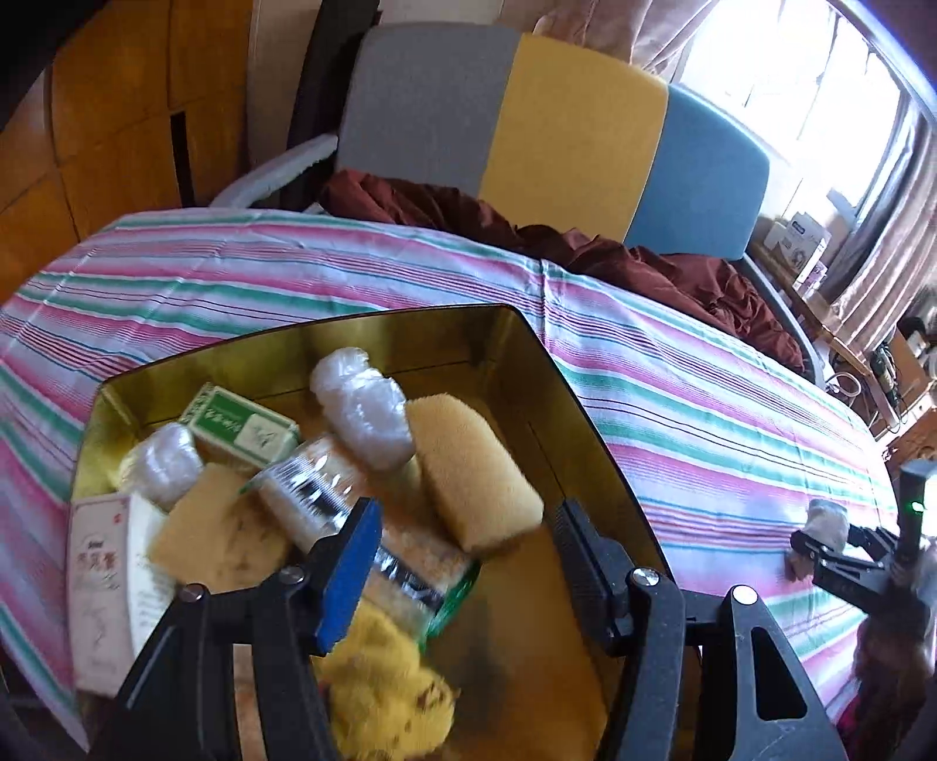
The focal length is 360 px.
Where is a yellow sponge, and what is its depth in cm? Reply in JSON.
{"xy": [486, 500], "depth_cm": 14.0}
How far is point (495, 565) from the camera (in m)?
0.177
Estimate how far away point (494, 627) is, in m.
0.157
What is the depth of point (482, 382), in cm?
24.5
